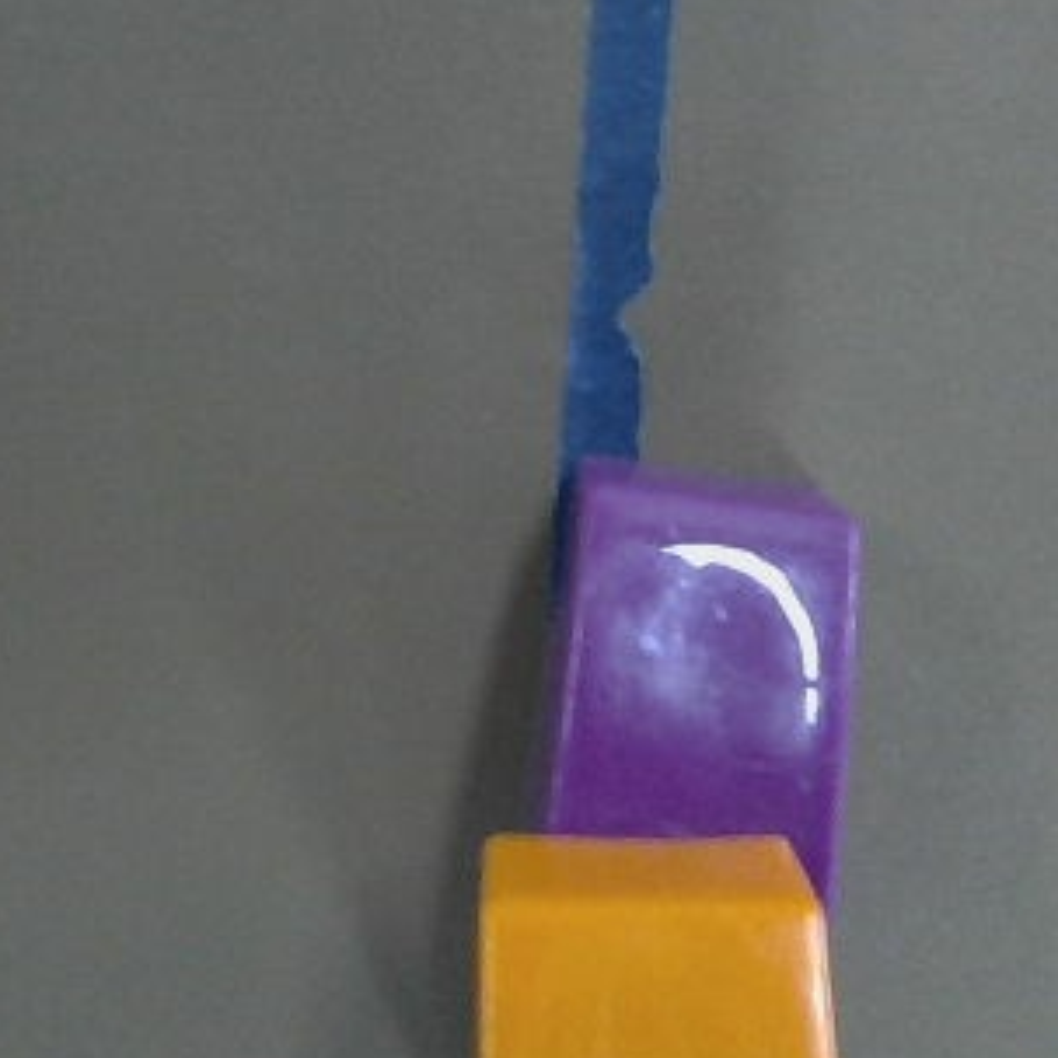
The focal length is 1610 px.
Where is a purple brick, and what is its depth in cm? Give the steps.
Position in the image: (703, 700)
Edge pixels: (560, 664), (848, 693)
Span in pixels = √((848 − 560)² + (693 − 664)²) = 289 px
Real span ≈ 3.1 cm
Depth = focal length × real span / span in pixels = 1610 × 3.1 / 289 = 17.3 cm
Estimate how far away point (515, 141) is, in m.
0.192
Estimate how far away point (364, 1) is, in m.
0.191
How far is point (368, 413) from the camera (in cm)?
19.5
